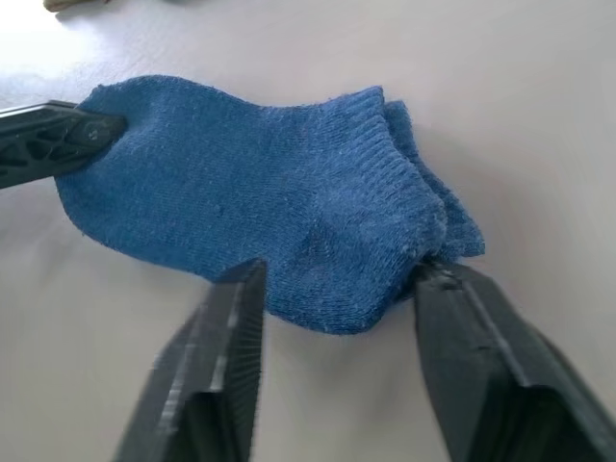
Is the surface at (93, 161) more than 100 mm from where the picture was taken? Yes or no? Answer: yes
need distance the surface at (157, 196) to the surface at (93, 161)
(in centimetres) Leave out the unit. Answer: 4.2
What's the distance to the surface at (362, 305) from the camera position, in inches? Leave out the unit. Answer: 4.0
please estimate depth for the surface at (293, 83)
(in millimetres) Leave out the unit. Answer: 171
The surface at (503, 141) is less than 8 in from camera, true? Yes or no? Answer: yes
